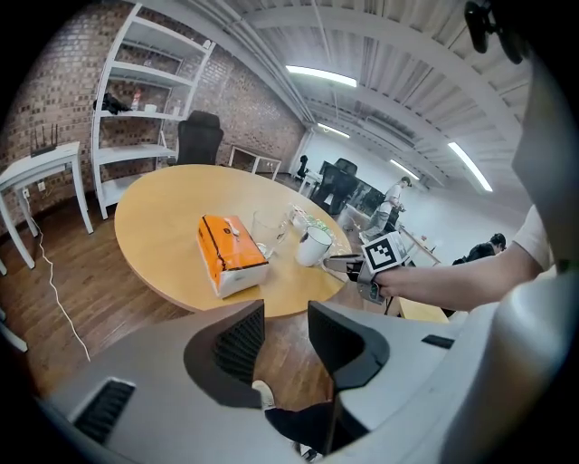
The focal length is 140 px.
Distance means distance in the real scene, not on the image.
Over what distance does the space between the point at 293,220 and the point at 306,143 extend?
20.082 ft

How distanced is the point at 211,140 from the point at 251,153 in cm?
145.9

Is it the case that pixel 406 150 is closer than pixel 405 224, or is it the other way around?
pixel 406 150

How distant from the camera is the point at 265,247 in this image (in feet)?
1.060

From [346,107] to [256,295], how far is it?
4779 mm

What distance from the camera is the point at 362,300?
4.574 ft

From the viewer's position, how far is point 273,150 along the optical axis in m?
4.345

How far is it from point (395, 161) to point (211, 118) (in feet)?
16.768

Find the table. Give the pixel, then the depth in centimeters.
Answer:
(162, 236), 24.7 centimeters

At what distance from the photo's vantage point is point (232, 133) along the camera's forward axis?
251.0 cm

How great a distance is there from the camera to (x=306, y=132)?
5.247 meters

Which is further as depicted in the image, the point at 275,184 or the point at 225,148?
the point at 225,148

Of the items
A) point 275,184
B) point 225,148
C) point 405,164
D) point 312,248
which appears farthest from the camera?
point 405,164

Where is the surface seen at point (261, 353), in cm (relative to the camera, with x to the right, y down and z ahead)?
(-17.2, 77.1, 66.8)

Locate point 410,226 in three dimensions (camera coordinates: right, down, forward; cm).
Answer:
(446.9, -13.9, 409.8)

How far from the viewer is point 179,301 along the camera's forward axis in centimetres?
17.2

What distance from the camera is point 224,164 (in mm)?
2839

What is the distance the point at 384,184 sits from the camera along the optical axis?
4622 mm
